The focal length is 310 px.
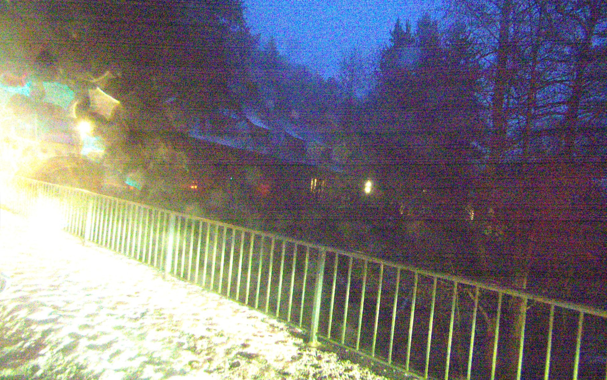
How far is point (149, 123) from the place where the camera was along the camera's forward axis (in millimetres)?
9278

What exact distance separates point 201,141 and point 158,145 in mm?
10789

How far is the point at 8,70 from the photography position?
1017 centimetres

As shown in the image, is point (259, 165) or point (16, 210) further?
point (259, 165)

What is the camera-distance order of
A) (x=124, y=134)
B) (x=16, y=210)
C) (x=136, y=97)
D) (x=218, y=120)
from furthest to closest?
(x=218, y=120) → (x=124, y=134) → (x=136, y=97) → (x=16, y=210)

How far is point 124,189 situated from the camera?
440 inches

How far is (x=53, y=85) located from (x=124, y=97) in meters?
2.76

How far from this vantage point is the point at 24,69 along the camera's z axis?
457 inches

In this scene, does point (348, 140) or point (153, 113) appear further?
point (348, 140)

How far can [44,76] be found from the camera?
12.5 m

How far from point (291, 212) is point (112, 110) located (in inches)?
302

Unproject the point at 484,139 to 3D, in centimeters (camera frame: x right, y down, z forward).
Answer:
(447, -142, 778)

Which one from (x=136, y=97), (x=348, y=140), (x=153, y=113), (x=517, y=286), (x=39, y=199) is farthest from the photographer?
(x=348, y=140)

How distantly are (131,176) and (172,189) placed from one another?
1.52m

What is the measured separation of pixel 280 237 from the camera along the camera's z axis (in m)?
12.4

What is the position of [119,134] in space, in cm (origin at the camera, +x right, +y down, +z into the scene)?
(-796, -263, 1342)

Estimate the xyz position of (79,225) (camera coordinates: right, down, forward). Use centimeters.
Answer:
(-423, 49, 586)

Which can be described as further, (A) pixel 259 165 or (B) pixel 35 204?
(A) pixel 259 165

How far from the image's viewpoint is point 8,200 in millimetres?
8072

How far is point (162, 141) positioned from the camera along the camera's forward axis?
989cm

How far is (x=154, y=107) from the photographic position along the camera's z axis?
486 inches

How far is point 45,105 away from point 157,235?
7.75 metres

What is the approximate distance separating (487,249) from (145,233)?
1199 centimetres
